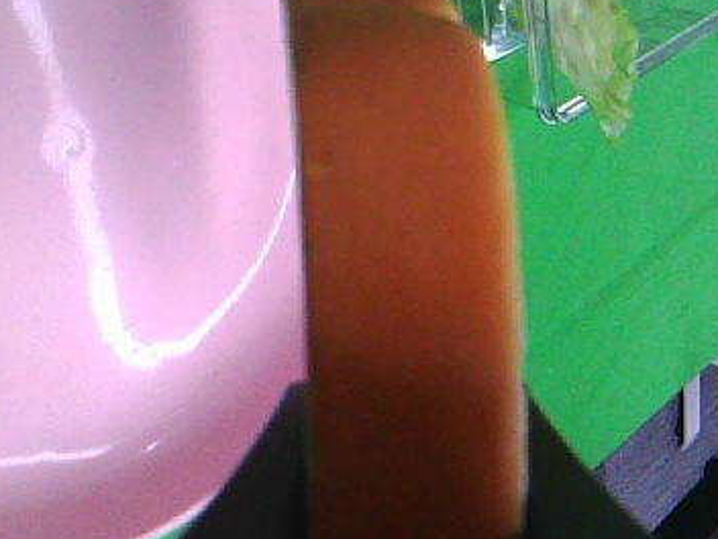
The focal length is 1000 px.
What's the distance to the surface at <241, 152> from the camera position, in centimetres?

Looks like 29.2 centimetres.

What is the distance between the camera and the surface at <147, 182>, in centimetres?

Somewhere near 27.5 centimetres.

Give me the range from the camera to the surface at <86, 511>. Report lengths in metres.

Estimated at 0.273 metres.

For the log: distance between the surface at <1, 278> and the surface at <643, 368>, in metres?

Around 0.351 metres, point to point.

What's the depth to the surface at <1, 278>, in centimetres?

25.5 centimetres from the camera.

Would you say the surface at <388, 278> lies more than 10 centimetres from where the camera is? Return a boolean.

false

